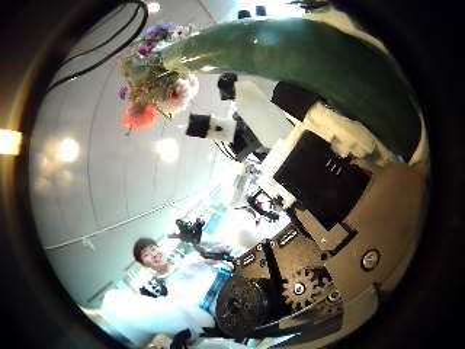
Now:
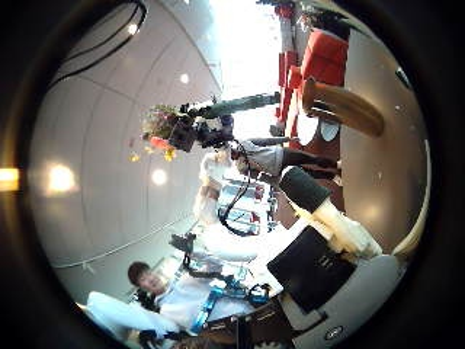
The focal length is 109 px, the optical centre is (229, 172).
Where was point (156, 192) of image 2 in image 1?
[166, 168]
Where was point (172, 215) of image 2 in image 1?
[180, 192]
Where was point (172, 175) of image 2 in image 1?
[183, 151]
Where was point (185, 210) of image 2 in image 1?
[194, 186]
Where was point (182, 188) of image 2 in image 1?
[192, 165]
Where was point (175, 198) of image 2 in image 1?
[184, 175]
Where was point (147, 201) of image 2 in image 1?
[157, 176]
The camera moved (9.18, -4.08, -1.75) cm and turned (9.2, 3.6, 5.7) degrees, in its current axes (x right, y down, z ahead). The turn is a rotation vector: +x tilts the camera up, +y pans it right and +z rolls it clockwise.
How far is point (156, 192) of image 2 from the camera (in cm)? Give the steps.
Same point in image 1: (166, 168)
Lens distortion: too large to triangulate
Estimated depth ≈ 185.8 cm
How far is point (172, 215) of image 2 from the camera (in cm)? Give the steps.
Same point in image 1: (180, 192)
Lens distortion: too large to triangulate
Estimated depth ≈ 231.8 cm
